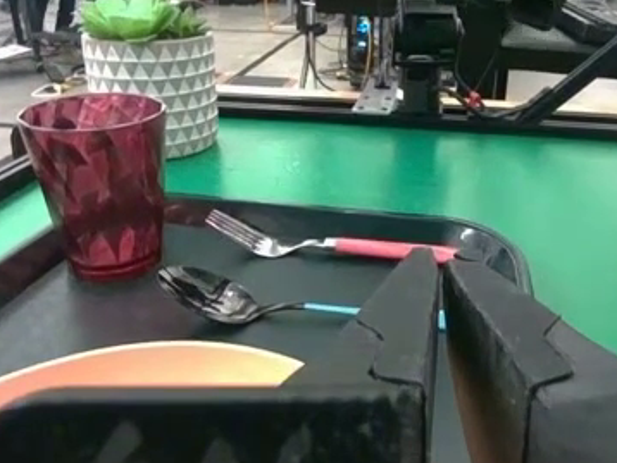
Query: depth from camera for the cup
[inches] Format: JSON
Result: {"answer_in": 15.1}
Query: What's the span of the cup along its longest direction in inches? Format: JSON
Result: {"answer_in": 5.7}
